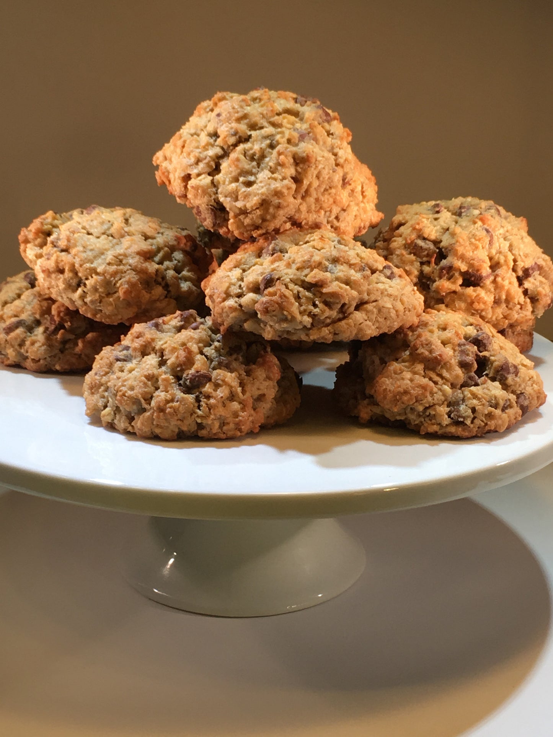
Q1. How far away from the viewer does the spot at pixel column 125, row 609 sit (m)? Reply in plain English.
A1. The camera sees the spot at pixel column 125, row 609 at a depth of 0.502 m.

Q2. How far into the scene is the cake stand base at column 243, row 565, counting from the camera (m)? Reply in plain English.
A2. The range from the camera to the cake stand base at column 243, row 565 is 0.506 m.

Q3. More than 1 m between the camera and the cookie at column 268, row 166? Yes or no?
A3. No.

Q4. Of the spot at pixel column 5, row 0 and the spot at pixel column 456, row 534, which sits deeper in the scene? Reply in plain English.
A4. As for the spot at pixel column 5, row 0 and the spot at pixel column 456, row 534, the farther away is the spot at pixel column 5, row 0.

Q5. Depth estimate for the spot at pixel column 112, row 569, please. Report lengths in m. Reply in plain English.
A5. The camera is separated from the spot at pixel column 112, row 569 by 0.532 m.

Q6. How far do you reckon the cake stand base at column 243, row 565 is from the spot at pixel column 5, row 0 (m)? Reply in plain English.
A6. The vector from the cake stand base at column 243, row 565 to the spot at pixel column 5, row 0 has a length of 0.356 m.

Q7. Work out how far the cookie at column 268, row 166 is from the spot at pixel column 112, row 569. Report lengths in m. Reply in plain English.
A7. Between the cookie at column 268, row 166 and the spot at pixel column 112, row 569, the distance is 0.201 m.

